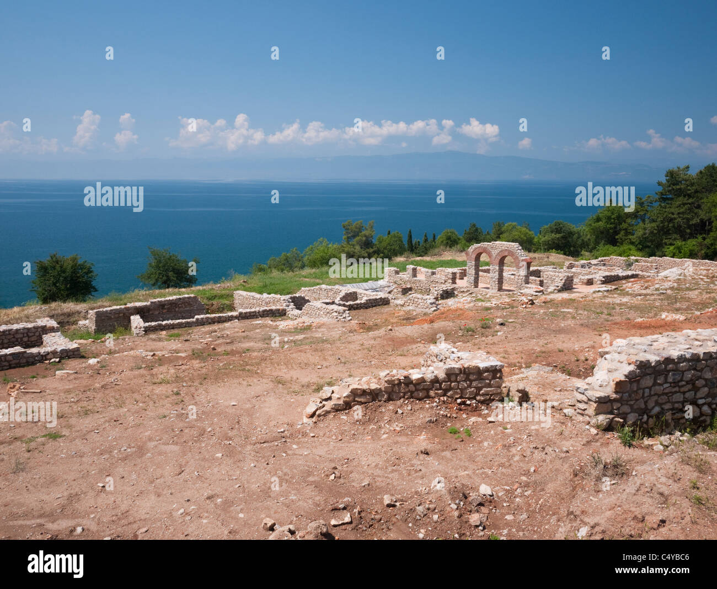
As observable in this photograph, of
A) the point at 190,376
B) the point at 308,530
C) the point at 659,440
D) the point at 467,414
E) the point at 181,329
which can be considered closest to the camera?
the point at 308,530

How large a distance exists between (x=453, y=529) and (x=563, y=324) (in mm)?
11960

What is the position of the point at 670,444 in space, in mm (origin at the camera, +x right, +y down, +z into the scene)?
(4704, 2254, 6859)

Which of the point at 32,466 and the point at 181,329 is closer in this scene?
the point at 32,466

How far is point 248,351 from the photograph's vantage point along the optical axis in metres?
15.7

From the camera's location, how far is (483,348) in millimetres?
13438

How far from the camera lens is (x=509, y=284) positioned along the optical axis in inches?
1006

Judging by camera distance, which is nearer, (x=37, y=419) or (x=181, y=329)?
(x=37, y=419)

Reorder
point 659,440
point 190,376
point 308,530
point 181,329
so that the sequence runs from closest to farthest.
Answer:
point 308,530
point 659,440
point 190,376
point 181,329

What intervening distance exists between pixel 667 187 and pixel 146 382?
5265 centimetres

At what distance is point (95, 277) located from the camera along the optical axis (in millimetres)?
34562

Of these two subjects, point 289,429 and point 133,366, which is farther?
point 133,366

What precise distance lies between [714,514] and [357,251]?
195 feet

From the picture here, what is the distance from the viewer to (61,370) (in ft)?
45.6

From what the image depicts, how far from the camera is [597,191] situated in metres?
28.6

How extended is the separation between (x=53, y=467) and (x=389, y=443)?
18.9 feet

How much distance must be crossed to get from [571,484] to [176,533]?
5171mm

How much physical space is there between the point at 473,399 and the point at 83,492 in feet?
22.4

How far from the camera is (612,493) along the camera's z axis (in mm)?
5738

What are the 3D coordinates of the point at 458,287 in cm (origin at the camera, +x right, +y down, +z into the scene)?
(552, -40, 2509)

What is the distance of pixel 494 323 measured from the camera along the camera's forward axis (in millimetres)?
16453

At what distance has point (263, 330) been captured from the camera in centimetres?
1928

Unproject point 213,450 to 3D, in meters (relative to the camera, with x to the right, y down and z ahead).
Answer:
(-2.58, 2.77, 8.08)
